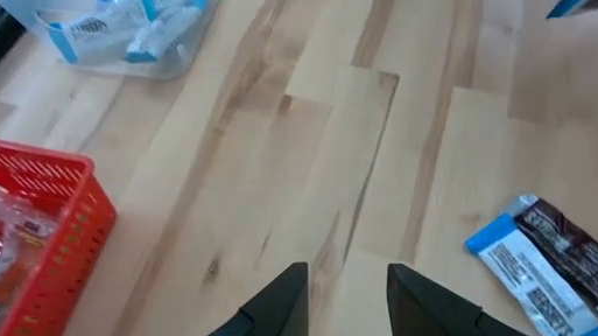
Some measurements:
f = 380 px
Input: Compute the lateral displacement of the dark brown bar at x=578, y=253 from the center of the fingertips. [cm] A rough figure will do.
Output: right: 15
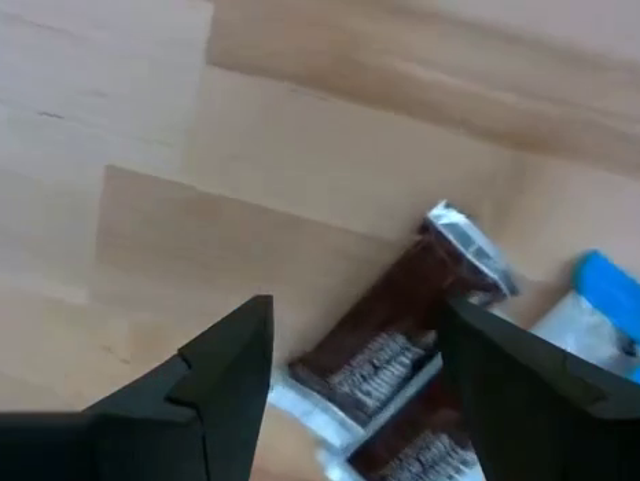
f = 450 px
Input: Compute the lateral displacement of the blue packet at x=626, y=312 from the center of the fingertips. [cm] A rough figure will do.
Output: right: 7
